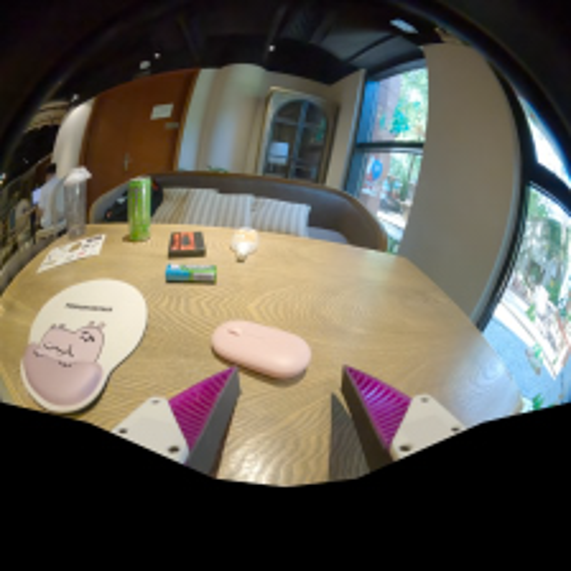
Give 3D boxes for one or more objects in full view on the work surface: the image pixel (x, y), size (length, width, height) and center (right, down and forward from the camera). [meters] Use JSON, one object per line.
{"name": "pink computer mouse", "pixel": [274, 353], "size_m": [0.100, 0.053, 0.020], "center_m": [-0.026, 0.069, 0.228]}

